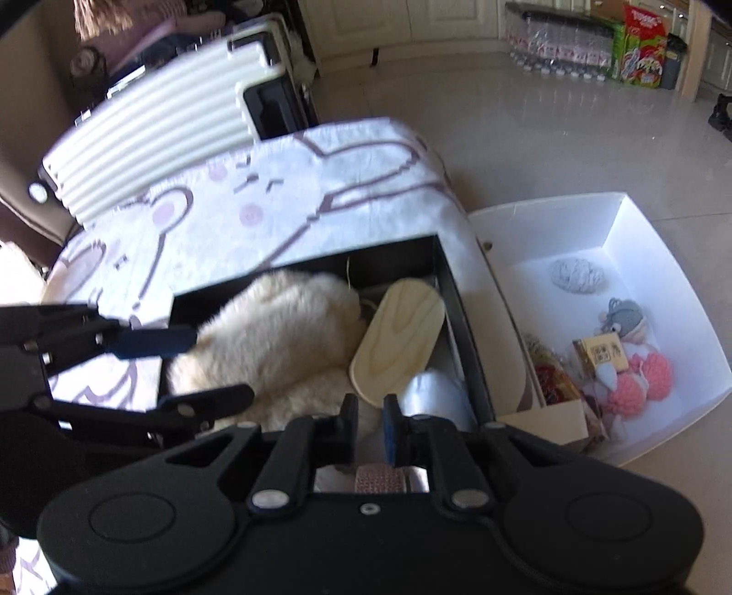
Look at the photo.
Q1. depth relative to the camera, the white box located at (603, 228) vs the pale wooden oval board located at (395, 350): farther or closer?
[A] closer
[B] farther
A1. B

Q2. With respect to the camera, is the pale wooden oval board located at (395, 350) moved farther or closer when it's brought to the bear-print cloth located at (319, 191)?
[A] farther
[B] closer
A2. A

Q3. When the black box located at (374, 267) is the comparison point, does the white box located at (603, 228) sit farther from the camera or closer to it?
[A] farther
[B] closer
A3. A

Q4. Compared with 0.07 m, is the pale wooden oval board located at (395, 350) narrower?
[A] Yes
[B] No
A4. A

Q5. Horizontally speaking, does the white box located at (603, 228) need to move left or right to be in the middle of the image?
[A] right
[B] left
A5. B

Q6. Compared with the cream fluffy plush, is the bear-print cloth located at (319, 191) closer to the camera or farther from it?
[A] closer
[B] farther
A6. B

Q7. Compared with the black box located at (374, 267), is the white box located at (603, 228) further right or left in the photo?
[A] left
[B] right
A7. B

